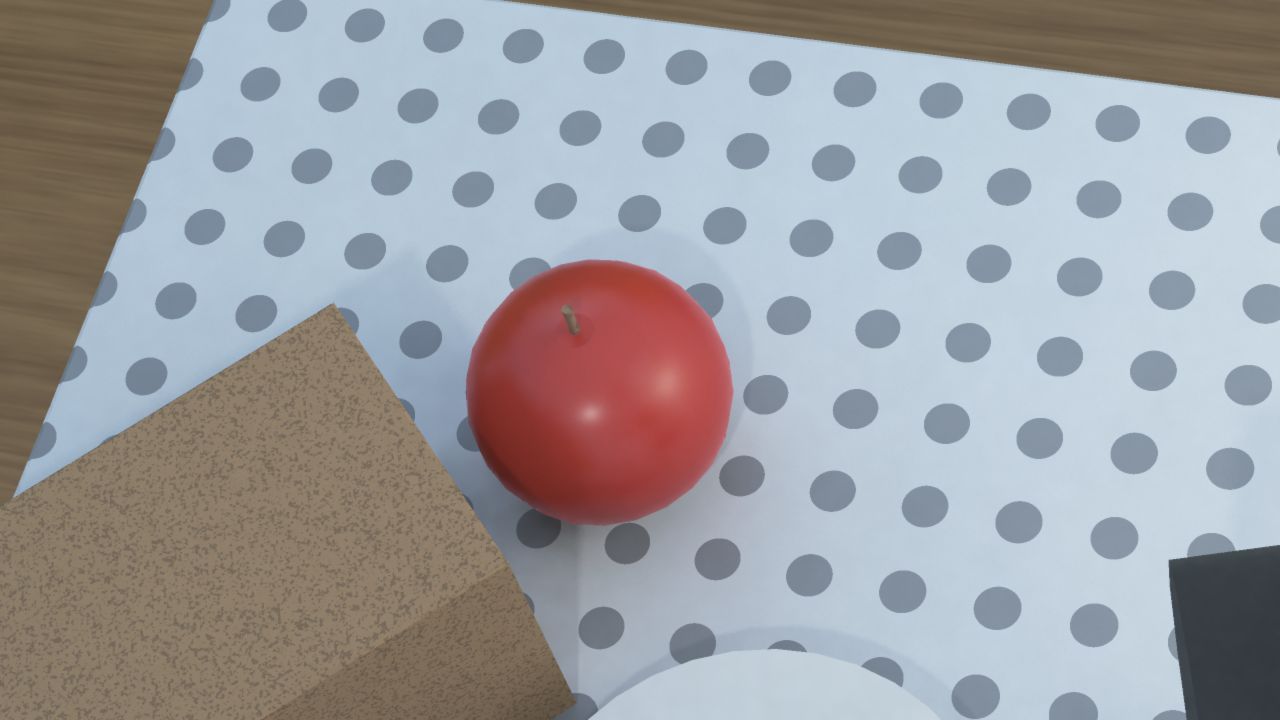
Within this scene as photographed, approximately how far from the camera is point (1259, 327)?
0.820 m

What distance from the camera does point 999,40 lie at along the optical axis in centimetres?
186.1

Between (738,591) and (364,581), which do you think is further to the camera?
(738,591)

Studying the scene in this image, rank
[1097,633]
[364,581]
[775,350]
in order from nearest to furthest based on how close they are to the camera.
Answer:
[364,581], [1097,633], [775,350]

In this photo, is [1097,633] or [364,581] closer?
[364,581]

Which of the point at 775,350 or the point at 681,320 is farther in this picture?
the point at 775,350

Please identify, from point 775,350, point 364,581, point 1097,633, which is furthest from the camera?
point 775,350

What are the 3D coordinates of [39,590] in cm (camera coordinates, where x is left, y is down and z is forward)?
(13.9, 5.3, 75.3)

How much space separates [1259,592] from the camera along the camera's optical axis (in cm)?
59.9

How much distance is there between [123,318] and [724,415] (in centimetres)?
18.4

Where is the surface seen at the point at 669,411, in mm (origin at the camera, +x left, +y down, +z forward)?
(-7, 12, 782)

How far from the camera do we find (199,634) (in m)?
0.740

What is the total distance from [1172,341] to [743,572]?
0.404 ft

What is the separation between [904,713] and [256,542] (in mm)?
155

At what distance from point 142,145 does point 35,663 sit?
1.218m

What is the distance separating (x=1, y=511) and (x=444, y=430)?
0.130 metres

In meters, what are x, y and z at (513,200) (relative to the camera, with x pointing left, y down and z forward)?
(0.034, -0.043, 0.880)

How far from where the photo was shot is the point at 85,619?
747mm

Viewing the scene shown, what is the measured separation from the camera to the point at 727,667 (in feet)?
2.537

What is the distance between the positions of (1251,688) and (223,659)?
25.4cm

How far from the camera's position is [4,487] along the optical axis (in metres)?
1.833

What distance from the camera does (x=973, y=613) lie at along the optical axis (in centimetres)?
79.5

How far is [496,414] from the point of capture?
31.05 inches
